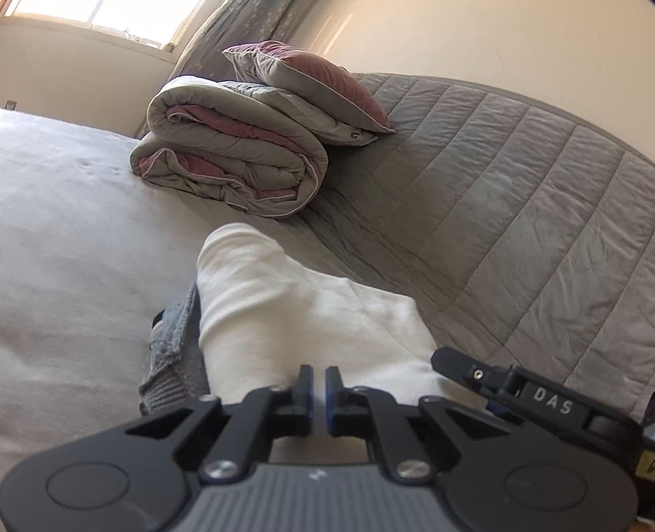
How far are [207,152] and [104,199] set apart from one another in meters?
0.318

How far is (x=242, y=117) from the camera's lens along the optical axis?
71.3 centimetres

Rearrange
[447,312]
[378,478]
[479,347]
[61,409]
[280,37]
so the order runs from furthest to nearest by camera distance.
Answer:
[280,37], [447,312], [479,347], [61,409], [378,478]

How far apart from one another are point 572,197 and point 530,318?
0.279m

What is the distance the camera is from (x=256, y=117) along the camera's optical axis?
0.728m

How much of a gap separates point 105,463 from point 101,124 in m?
2.308

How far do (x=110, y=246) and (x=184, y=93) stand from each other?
446mm

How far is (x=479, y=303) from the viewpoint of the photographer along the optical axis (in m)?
0.581

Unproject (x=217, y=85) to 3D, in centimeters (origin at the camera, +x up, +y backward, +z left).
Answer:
(45.2, -69.0, 26.3)

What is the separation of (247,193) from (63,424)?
2.328 feet

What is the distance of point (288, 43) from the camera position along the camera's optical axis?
1.904 m

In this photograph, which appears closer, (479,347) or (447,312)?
(479,347)

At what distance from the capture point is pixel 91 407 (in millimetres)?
170

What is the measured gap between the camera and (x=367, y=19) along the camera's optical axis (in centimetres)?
133.0

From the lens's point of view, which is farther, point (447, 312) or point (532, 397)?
point (447, 312)

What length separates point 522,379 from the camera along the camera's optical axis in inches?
4.95

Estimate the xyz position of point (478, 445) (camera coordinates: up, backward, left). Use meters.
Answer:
(-0.040, -0.062, -0.035)

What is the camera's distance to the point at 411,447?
2.55 inches

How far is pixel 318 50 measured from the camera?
159.3cm

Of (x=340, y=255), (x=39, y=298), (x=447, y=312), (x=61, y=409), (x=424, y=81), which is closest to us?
(x=61, y=409)

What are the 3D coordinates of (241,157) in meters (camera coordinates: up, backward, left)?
(0.270, -0.763, 0.209)

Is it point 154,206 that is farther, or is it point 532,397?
point 154,206

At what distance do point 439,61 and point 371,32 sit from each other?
0.544 metres
